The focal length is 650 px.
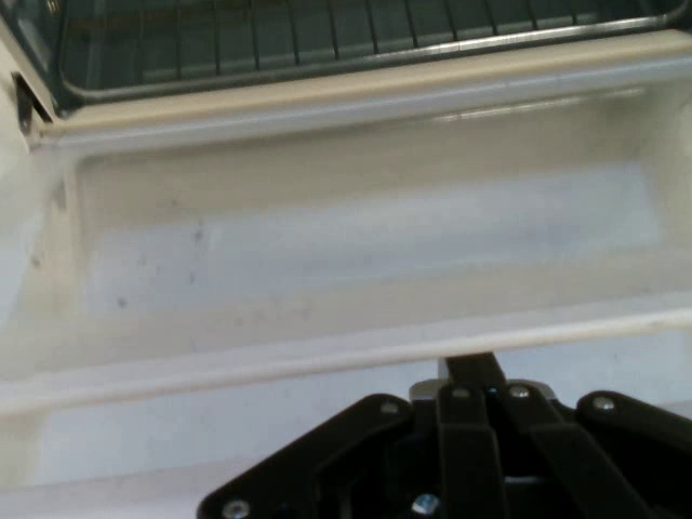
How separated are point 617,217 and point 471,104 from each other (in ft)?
0.36

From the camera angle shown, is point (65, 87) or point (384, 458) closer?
point (384, 458)

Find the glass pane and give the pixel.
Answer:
[356, 249]

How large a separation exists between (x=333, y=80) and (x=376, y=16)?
60 mm

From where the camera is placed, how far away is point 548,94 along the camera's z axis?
1.256 feet

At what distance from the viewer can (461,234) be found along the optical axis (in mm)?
392

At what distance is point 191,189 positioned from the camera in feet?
1.30

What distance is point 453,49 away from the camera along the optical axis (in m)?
0.39

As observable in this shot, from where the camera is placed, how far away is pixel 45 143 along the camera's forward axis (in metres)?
0.38

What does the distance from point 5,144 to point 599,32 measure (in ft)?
1.11

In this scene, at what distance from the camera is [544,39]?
1.263 ft

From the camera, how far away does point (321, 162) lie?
403mm

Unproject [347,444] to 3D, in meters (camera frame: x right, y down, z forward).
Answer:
(0.000, 0.034, 0.120)

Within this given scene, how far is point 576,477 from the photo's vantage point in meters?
0.10

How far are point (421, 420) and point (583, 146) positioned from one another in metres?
0.31

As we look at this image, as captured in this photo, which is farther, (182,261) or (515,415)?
(182,261)

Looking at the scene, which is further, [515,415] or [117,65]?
[117,65]

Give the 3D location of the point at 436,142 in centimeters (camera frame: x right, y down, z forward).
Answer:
(5.5, -7.2, 40.3)
